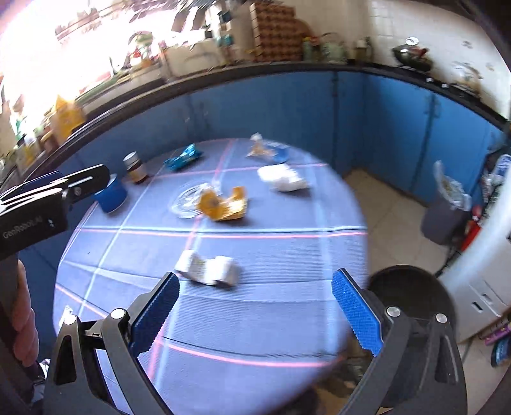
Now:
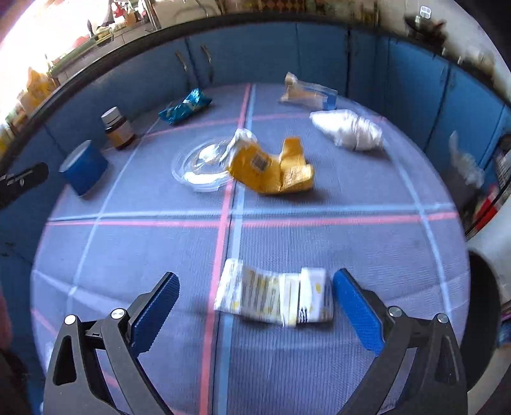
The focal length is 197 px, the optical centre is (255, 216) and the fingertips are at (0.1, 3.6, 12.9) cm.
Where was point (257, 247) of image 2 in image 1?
[206, 248]
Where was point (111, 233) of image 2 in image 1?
[128, 238]
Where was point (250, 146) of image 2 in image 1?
[211, 192]
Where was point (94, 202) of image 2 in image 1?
[117, 218]
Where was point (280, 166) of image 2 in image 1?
[228, 204]
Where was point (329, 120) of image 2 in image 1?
[268, 172]
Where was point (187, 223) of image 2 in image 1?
[172, 235]
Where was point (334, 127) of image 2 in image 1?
[269, 177]
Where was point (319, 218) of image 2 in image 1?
[243, 235]
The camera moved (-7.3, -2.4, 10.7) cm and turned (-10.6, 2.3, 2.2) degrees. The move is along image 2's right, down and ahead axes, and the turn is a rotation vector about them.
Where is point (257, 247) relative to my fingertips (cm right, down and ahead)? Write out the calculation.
Match in image 1: (206, 248)
Lens distortion: small
Corrected for the turn = (206, 248) rotated by (10.6, -2.3, -2.2) degrees = (199, 213)
Disparity in x = 199 − 257 = -58 px
Pixels from centre = 199 − 255 = -56 px
Depth = (focal length × move right − pixels from centre × move ahead) ÷ disparity = (197 × (-7.3) − (-56) × 10.7) ÷ (-58) = (-1438.1 − (-599.2)) ÷ (-58) = -838.9 ÷ (-58) = 14.5 cm
Right of the camera = (x − centre x) × depth ÷ focal length = (257 − 255) × 14.5 ÷ 197 = 0.1 cm
Down from the camera = (y − centre y) × depth ÷ focal length = (247 − 216) × 14.5 ÷ 197 = 2.3 cm
Offset = (right, down, depth) − fingertips = (0.1, 2.3, 14.5) − (0.1, 3.6, 12.9) = (0.0, -1.3, 1.6) cm
Between the fingers? no
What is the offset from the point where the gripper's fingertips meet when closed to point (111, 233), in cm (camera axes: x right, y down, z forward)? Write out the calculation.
Match in image 1: (128, 238)
Lens distortion: too large to triangulate
Estimated depth ≈ 16.2 cm
Right of the camera ≈ -14.7 cm
Down from the camera ≈ 1.7 cm
Offset = (right, down, depth) − fingertips = (-14.7, 1.7, 16.2) − (0.1, 3.6, 12.9) = (-14.8, -1.9, 3.3) cm
Between the fingers? no
